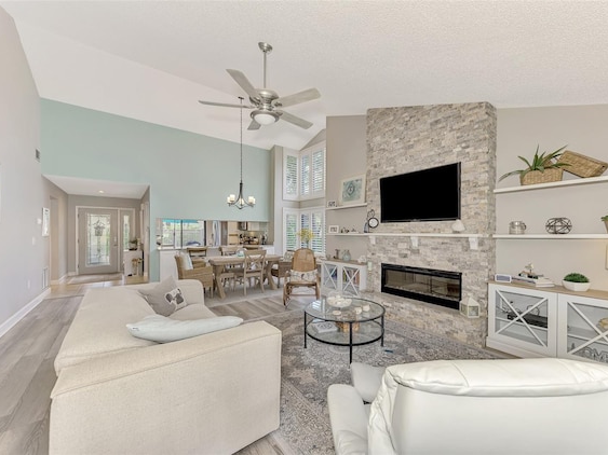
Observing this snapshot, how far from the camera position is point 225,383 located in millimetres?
1448

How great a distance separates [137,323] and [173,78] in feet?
16.4

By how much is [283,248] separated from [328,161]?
3.49 m

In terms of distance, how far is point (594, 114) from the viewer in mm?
2500

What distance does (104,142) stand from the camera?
5.93m

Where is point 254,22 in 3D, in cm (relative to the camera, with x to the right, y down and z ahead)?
(-42, -180, 240)

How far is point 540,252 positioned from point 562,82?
1684 millimetres

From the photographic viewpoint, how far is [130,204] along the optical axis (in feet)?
28.6

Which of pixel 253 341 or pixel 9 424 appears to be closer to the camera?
pixel 253 341

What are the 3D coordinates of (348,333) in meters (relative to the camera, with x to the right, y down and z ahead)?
(0.48, 1.13, 2.87)

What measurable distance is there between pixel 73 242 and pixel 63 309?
435cm

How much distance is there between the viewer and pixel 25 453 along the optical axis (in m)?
1.70

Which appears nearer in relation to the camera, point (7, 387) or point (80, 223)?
point (7, 387)

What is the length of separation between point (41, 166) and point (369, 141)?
6.11 m

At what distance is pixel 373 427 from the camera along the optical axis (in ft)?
2.82

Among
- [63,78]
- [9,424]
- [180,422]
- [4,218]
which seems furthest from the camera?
[63,78]

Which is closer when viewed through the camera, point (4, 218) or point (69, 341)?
point (69, 341)

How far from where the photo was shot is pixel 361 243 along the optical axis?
497cm

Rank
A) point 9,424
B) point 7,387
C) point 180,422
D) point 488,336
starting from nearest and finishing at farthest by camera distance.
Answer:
point 180,422 < point 9,424 < point 7,387 < point 488,336

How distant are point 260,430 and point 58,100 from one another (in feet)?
22.7

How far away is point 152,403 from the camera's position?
1.26 meters

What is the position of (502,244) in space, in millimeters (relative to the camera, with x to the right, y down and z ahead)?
(2373, 199, 3108)

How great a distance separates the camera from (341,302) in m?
3.08
